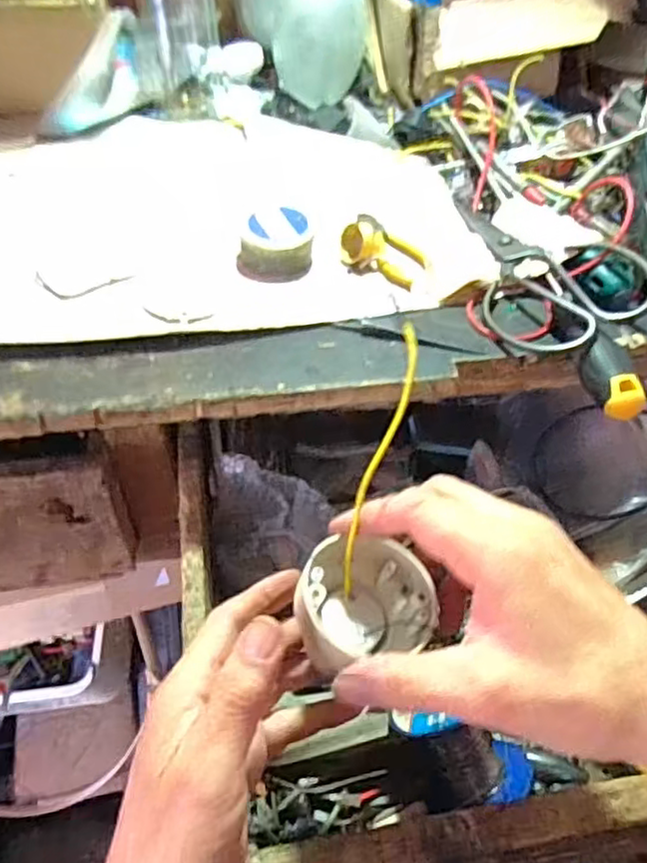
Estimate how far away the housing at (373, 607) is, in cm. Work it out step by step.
Edges: (293, 606), (439, 606)
Real span ≈ 6.8 cm
Apparent span = 439 − 293 = 146 px
Focal length ≈ 660 px
Depth = focal length × real span / apparent span = 660 × 6.8 / 146 = 30.7 cm
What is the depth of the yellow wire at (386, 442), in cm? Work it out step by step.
Edges: (416, 335), (344, 591)
Real span ≈ 12.0 cm
Apparent span = √((416 − 344)² + (591 − 335)²) = 266 px
Depth = focal length × real span / apparent span = 660 × 12.0 / 266 = 29.8 cm
